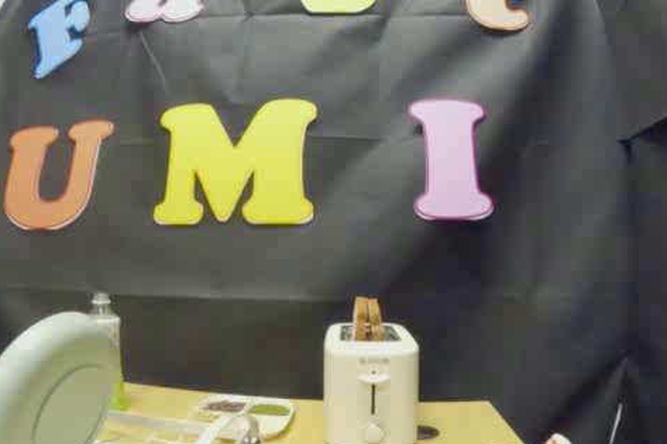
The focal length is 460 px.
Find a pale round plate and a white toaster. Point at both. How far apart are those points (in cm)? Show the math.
Pale round plate: at (45, 399), depth ≈ 27.2 cm
White toaster: at (371, 384), depth ≈ 54.8 cm
Offset in the image plane ≈ 25.4 cm
Depth offset = 54.8 - 27.2 = 27.6 cm
Distance = sqrt(offset in the image plane^2 + depth offset^2) = sqrt(25.4^2 + 27.6^2) = 37.5 cm
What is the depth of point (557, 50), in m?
0.951
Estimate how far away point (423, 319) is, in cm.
94.2
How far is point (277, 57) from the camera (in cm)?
92.8
